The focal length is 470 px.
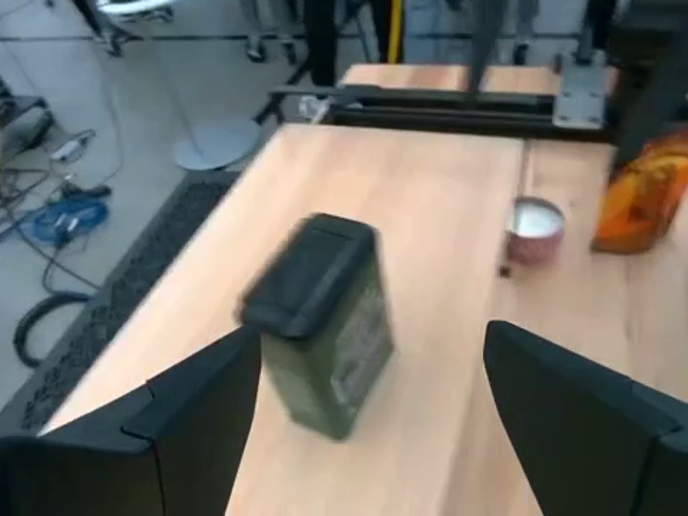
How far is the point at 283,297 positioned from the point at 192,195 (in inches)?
30.03

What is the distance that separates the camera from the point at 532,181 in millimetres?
519

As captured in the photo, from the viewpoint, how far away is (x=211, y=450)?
0.073m

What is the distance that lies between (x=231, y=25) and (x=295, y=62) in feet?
2.624

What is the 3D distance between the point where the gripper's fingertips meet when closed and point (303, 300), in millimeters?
52

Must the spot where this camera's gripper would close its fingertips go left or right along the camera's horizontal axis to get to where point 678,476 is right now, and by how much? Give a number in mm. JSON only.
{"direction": "right", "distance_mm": 31}

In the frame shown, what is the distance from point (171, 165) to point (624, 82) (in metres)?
1.877

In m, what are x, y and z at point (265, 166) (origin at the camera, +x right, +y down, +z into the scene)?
(-0.061, -0.071, 0.363)

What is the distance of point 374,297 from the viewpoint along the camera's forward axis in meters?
0.188

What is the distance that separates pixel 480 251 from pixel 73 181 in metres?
2.253

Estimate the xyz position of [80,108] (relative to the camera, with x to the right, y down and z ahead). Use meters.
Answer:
(-1.486, -0.845, 2.590)

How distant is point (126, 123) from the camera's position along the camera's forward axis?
2.372 meters

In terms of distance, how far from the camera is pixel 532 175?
1.729ft

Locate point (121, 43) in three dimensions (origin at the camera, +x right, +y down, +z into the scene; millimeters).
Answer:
(-1548, -1486, 3190)

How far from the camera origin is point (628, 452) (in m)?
0.062

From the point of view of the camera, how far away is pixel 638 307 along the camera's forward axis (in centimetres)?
39.2

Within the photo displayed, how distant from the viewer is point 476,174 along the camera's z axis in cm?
31.5

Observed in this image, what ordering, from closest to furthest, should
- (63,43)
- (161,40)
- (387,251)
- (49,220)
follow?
(387,251), (49,220), (161,40), (63,43)

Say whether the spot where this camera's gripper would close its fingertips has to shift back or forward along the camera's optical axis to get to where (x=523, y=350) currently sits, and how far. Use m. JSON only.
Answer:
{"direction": "back", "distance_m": 0.020}

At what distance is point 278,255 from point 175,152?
2077 millimetres

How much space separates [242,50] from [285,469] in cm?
294.9

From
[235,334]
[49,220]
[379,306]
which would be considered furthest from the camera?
[49,220]

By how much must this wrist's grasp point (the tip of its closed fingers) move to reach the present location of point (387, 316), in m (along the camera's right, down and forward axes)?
(0.011, 0.006, 0.098)

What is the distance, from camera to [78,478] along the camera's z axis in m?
0.042

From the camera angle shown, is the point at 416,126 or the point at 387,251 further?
the point at 416,126

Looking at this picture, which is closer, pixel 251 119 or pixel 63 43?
pixel 251 119

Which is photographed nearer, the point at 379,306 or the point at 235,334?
the point at 235,334
